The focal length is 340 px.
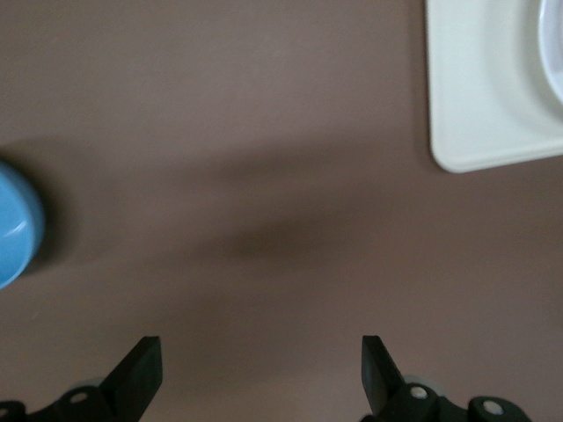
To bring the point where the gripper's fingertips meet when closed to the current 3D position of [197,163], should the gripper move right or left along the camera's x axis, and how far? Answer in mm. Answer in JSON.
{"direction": "left", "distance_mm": 76}

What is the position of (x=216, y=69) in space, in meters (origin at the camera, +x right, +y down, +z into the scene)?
(-0.063, -0.136, 0.317)

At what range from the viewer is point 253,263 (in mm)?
376

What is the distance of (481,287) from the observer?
412 millimetres

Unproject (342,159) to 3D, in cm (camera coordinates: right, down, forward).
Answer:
(6.0, -5.7, 35.2)

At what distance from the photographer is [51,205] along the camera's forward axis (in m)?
0.337

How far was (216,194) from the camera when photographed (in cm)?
35.1

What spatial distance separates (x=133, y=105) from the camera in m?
0.319

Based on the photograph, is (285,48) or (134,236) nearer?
(285,48)

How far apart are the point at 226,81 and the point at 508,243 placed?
1.196 ft

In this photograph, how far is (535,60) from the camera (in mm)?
342

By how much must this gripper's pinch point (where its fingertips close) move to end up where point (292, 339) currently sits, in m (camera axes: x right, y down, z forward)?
(0.020, 0.088, 0.244)

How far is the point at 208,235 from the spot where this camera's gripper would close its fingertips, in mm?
214

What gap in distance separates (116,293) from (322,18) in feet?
1.149

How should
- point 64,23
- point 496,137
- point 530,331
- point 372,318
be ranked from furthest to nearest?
point 530,331
point 372,318
point 496,137
point 64,23

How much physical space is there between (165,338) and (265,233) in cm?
17.1

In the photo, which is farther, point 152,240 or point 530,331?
point 530,331

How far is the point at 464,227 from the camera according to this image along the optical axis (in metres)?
0.388

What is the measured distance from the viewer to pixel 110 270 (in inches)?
14.28

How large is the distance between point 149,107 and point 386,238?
0.921 ft

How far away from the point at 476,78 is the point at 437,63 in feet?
0.148

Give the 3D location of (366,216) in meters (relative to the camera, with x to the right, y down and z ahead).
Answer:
(0.090, 0.002, 0.373)

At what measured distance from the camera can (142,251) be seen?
360mm

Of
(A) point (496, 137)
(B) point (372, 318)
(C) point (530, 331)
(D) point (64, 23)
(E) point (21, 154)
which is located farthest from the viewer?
(C) point (530, 331)

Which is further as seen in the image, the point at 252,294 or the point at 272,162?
the point at 252,294

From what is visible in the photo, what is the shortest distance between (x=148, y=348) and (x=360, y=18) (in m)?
0.323

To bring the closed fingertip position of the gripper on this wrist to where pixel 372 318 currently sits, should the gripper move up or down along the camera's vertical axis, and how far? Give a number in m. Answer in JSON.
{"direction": "down", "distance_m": 0.063}
